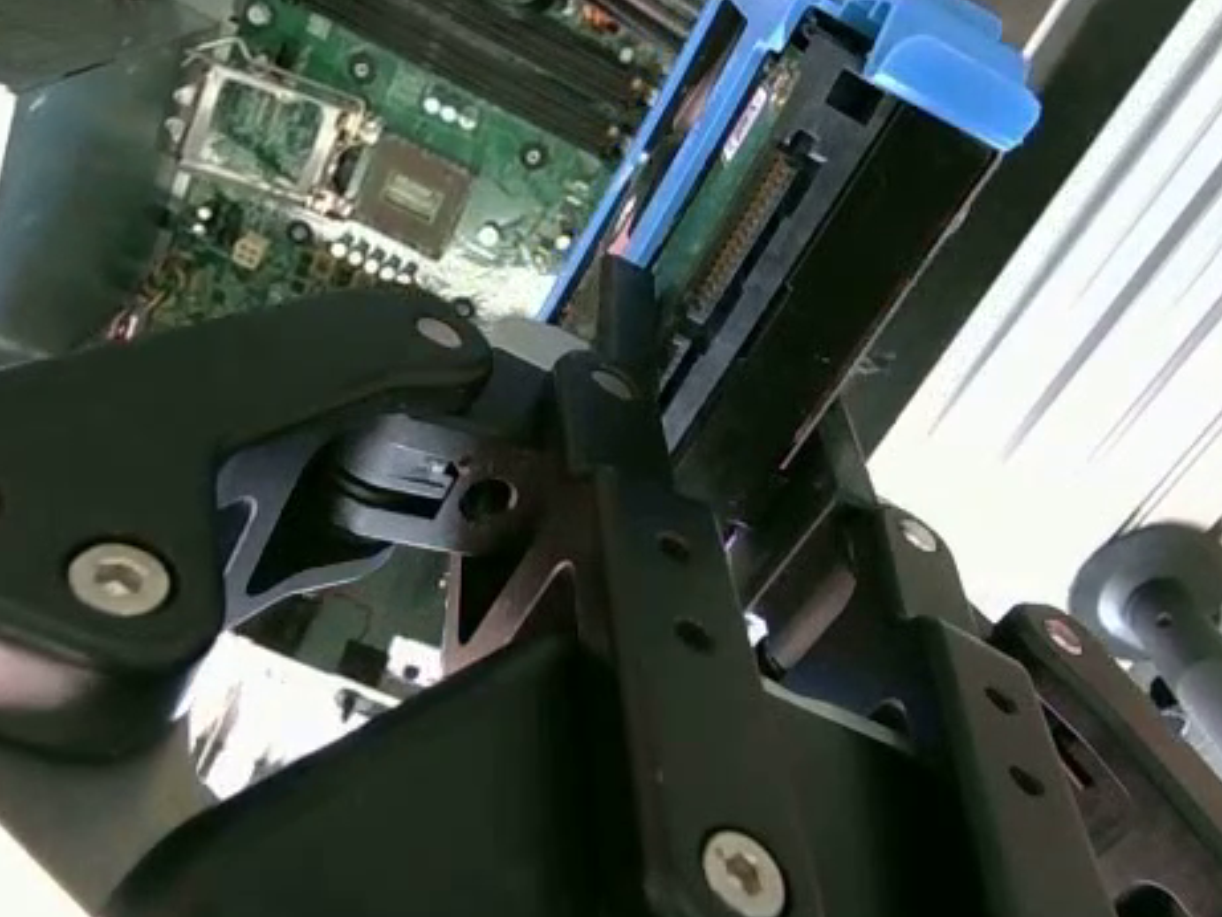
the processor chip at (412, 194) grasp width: 0.04 meters
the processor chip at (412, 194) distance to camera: 0.44 meters
